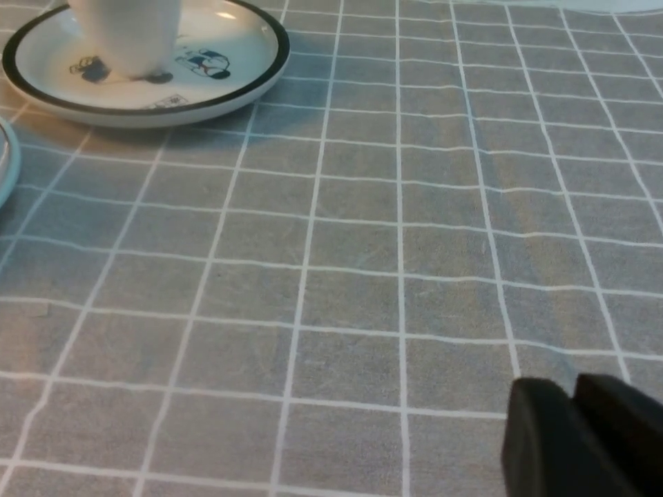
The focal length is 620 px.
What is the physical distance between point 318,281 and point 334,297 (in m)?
0.013

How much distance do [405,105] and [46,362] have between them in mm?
279

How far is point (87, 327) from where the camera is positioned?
10.82 inches

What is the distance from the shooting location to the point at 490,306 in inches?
11.57

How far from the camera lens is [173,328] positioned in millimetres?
277

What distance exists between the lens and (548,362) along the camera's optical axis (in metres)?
0.271

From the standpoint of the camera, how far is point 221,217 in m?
0.334

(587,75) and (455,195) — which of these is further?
(587,75)

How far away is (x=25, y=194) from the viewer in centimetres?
33.9

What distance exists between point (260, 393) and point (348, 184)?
0.148 meters

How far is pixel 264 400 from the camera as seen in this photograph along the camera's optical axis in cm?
25.1

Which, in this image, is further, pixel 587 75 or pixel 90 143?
pixel 587 75

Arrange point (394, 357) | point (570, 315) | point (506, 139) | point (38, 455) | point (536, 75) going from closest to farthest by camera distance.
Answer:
1. point (38, 455)
2. point (394, 357)
3. point (570, 315)
4. point (506, 139)
5. point (536, 75)

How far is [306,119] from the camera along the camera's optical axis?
411 millimetres

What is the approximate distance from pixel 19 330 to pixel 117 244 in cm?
6.4

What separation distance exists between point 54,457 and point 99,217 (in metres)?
0.138

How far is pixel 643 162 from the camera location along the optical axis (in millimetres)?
388

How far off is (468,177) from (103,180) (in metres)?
0.209

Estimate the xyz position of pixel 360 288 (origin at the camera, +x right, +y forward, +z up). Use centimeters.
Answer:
(1.4, 29.9, -1.9)

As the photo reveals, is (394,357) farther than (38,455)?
Yes

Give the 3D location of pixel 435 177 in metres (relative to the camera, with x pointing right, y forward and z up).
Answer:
(0.061, 0.369, 0.042)

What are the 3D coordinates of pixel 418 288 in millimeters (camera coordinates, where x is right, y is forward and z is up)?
(42, 301, -19)

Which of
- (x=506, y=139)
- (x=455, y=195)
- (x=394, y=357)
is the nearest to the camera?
(x=394, y=357)
